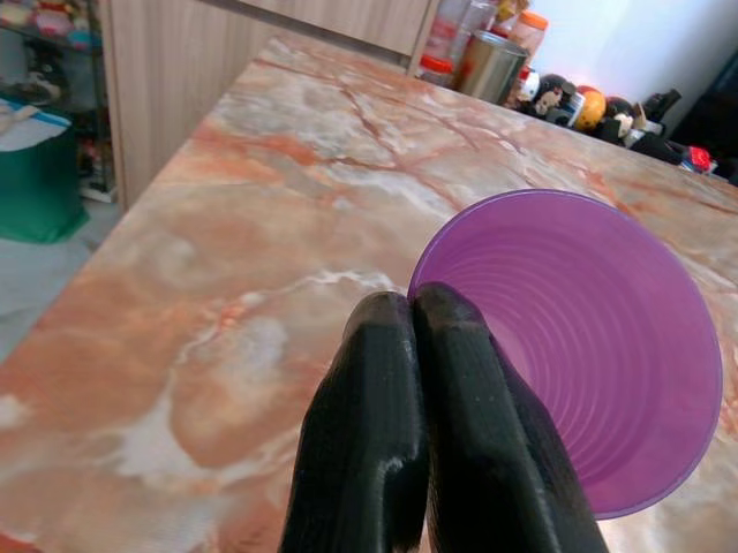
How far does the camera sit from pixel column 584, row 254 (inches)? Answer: 5.4 inches
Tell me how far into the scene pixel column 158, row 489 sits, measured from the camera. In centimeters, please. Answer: 19.9 centimeters
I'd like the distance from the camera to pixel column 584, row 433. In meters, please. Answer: 0.136 meters
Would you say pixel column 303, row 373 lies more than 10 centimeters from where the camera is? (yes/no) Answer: Yes
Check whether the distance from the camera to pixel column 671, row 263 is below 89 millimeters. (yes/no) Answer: No
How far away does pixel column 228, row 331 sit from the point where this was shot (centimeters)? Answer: 27.1 centimeters
